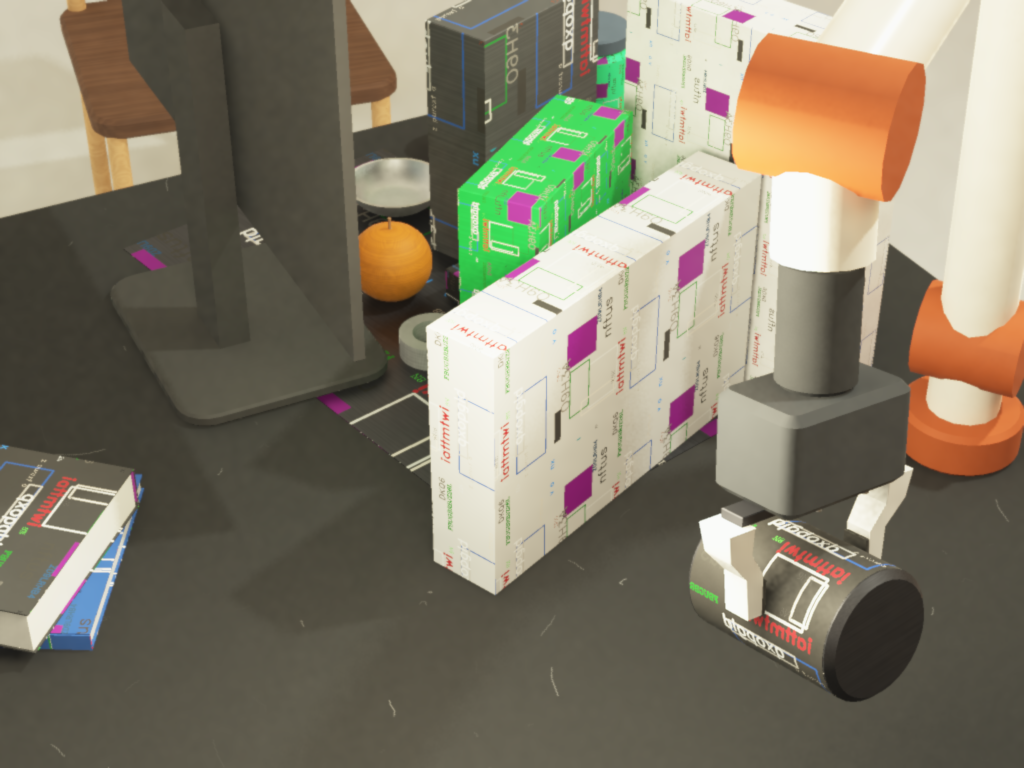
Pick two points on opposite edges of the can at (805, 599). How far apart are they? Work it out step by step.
Real size: about 7.2 cm
Edge pixels: (774, 661), (836, 538)
Size in pixels = sqrt((836 - 774)^2 + (661 - 538)^2) = 138 px
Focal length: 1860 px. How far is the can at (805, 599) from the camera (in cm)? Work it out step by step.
Depth = focal length * real size / size in pixels = 1860 * 7.2 / 138 = 97.0 cm
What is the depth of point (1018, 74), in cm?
115.3
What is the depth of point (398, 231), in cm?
150.2
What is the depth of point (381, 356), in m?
1.45
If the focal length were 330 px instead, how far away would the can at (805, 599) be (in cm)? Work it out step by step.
Depth = focal length * real size / size in pixels = 330 * 7.2 / 138 = 17.2 cm
